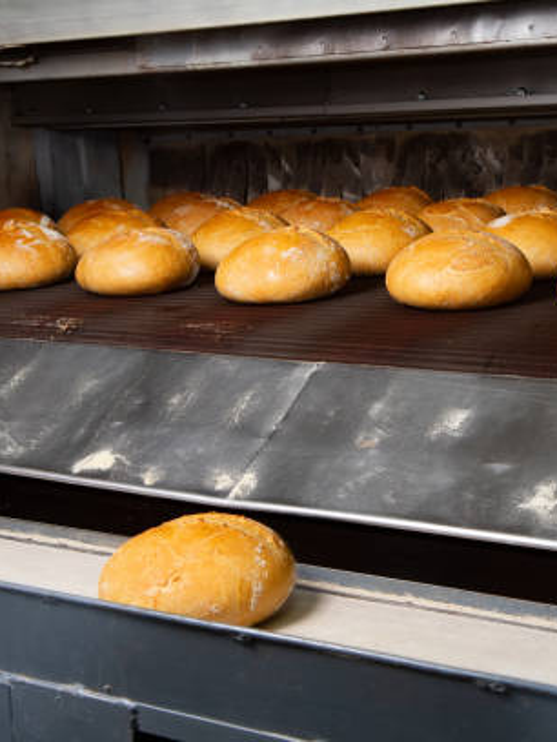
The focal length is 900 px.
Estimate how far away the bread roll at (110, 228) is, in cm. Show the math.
Edge pixels: (71, 245), (149, 214)
True size ≈ 25.5 cm
Size in the image = √((149 - 71)² + (245 - 214)²) = 84 px
Depth = focal length · true size / size in the image = 900 · 25.5 / 84 = 273.2 cm
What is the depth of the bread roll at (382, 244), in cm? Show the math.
Edge pixels: (352, 272), (413, 216)
True size ≈ 22.3 cm
Size in the image = √((413 - 352)² + (272 - 216)²) = 83 px
Depth = focal length · true size / size in the image = 900 · 22.3 / 83 = 241.8 cm
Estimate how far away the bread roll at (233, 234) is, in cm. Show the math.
Edge pixels: (200, 264), (276, 216)
True size ≈ 25.9 cm
Size in the image = √((276 - 200)² + (264 - 216)²) = 90 px
Depth = focal length · true size / size in the image = 900 · 25.9 / 90 = 259.0 cm
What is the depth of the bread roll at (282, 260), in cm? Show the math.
Edge pixels: (214, 272), (350, 267)
True size ≈ 32.6 cm
Size in the image = √((350 - 214)² + (272 - 267)²) = 136 px
Depth = focal length · true size / size in the image = 900 · 32.6 / 136 = 215.7 cm
